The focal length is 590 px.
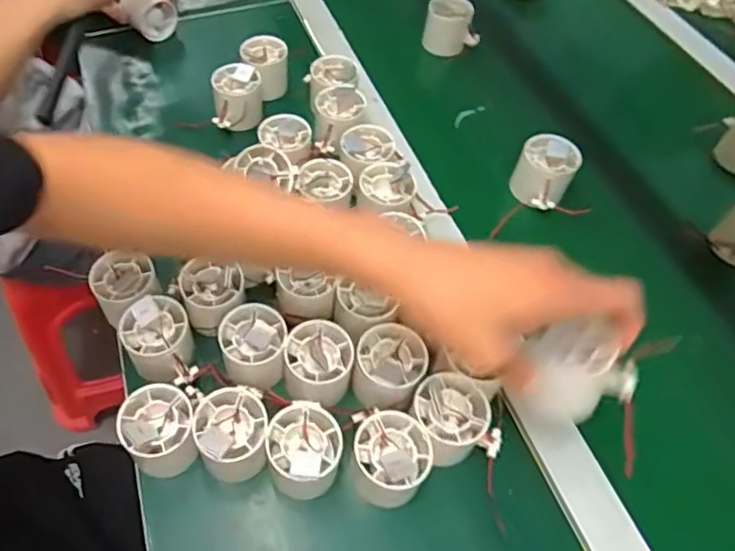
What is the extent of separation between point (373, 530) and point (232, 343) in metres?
0.19

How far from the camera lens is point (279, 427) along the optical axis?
1.401ft

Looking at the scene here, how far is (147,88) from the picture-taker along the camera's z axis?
0.68 m

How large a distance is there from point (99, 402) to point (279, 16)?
0.79 meters

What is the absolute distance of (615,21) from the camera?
867mm

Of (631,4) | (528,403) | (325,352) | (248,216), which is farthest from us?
(631,4)

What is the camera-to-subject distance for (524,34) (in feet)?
2.92

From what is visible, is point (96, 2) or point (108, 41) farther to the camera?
point (108, 41)

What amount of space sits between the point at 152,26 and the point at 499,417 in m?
0.62

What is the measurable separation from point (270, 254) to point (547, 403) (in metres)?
0.22

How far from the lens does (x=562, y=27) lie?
2.890 feet

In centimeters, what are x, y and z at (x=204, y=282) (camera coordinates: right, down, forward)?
(-14.1, 0.6, 49.3)

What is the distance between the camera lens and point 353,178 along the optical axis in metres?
0.56

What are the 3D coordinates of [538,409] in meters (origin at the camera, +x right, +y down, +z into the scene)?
(0.114, 0.091, 0.431)

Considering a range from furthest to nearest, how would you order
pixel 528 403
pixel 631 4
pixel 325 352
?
pixel 631 4 → pixel 325 352 → pixel 528 403

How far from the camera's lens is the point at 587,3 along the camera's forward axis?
86.0 cm

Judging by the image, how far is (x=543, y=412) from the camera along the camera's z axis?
1.422 ft

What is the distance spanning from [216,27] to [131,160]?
1.710ft

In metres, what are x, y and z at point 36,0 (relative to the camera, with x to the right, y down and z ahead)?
(-0.322, -0.267, 0.523)

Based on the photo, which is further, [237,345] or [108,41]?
[108,41]

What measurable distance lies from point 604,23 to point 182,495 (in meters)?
0.82

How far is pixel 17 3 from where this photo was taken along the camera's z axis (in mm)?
514

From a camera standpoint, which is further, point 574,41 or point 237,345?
point 574,41
